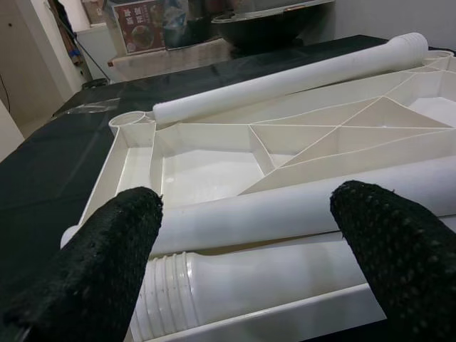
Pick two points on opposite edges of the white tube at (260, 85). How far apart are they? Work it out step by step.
Physical size: about 38.4 cm
Edge pixels: (153, 110), (428, 46)
Size in the image = sqrt((428 - 153)^2 + (110 - 46)^2) = 282 px
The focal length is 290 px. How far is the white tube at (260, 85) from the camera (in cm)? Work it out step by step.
Depth = focal length * physical size / size in the image = 290 * 38.4 / 282 = 39.5 cm
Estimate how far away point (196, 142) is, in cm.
35.4
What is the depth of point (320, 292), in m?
0.13
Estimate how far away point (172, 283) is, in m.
0.14
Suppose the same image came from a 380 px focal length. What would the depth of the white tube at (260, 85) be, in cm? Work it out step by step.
Depth = focal length * physical size / size in the image = 380 * 38.4 / 282 = 51.7 cm
